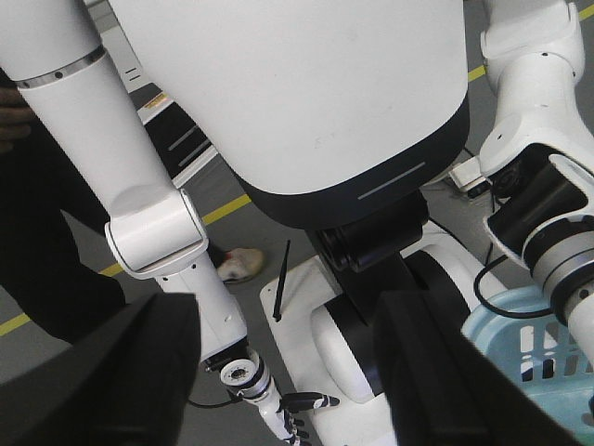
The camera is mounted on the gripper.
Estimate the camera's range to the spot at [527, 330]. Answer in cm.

Estimated at 38.5 centimeters.

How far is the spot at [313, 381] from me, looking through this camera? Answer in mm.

869 millimeters.

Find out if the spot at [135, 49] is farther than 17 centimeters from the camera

yes

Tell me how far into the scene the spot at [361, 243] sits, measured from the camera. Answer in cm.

Depth: 58.2 centimeters.

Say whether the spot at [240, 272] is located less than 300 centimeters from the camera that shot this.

yes

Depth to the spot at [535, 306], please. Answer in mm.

348 millimeters, roughly.

